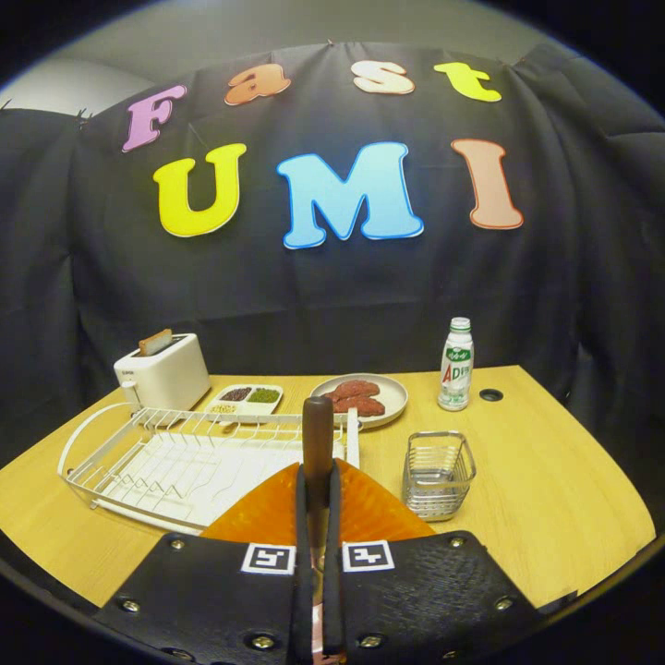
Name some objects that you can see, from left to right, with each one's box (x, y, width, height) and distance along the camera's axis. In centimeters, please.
white dish rack: [64, 408, 295, 127], 41.0 cm
white toaster: [114, 333, 97, 77], 59.7 cm
bread slice: [139, 329, 35, 28], 59.0 cm
yellow letter U: [153, 143, 94, 94], 73.1 cm
white divided tray: [205, 384, 79, 32], 62.7 cm
blue letter M: [276, 142, 148, 107], 62.6 cm
white round plate: [310, 373, 98, 56], 62.7 cm
reddish brown sausage: [326, 380, 54, 22], 64.9 cm
reddish brown sausage: [333, 396, 52, 21], 57.3 cm
metal wire basket: [402, 430, 74, 92], 34.8 cm
white bottle: [438, 317, 35, 94], 53.1 cm

